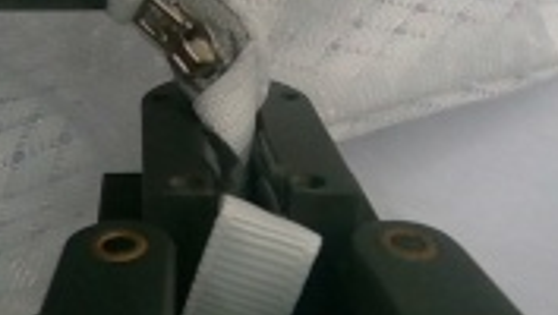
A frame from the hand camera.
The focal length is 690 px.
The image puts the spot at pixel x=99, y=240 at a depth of 71 millimetres.
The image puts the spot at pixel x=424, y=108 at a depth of 154 millimetres.
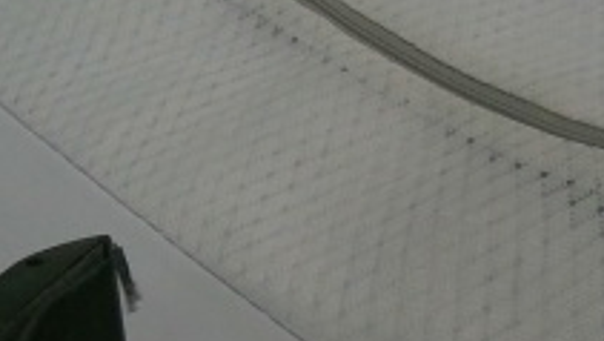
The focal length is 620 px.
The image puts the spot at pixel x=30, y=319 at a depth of 71 millimetres.
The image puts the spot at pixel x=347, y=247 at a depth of 159 millimetres.
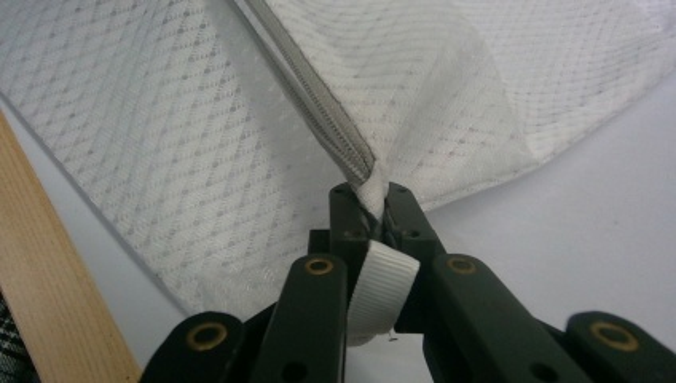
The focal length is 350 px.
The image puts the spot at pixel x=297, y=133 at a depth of 153 millimetres.
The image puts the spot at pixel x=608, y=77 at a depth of 174 millimetres.
